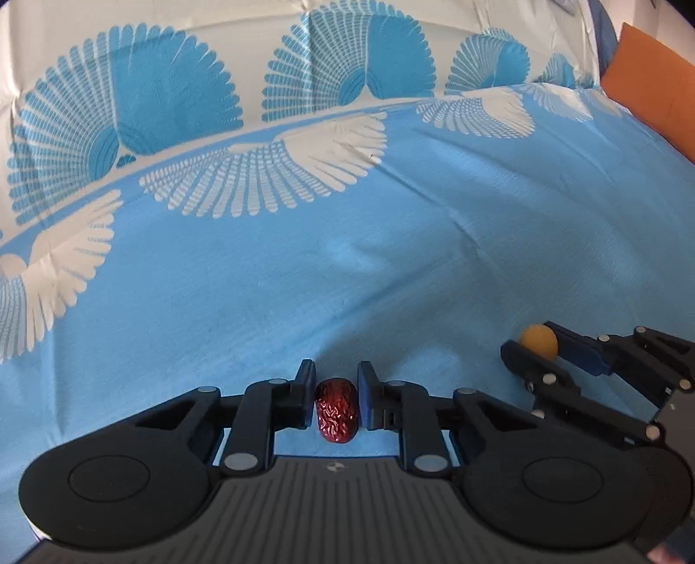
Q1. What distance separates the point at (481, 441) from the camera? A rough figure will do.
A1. approx. 7 cm

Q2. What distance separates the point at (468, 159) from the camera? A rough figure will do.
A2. approx. 29 cm

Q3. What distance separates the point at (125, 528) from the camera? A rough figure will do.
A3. approx. 3 cm

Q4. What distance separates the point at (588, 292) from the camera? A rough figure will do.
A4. approx. 20 cm

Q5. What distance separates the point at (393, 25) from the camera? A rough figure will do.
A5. approx. 32 cm

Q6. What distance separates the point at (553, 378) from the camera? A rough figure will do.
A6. approx. 13 cm

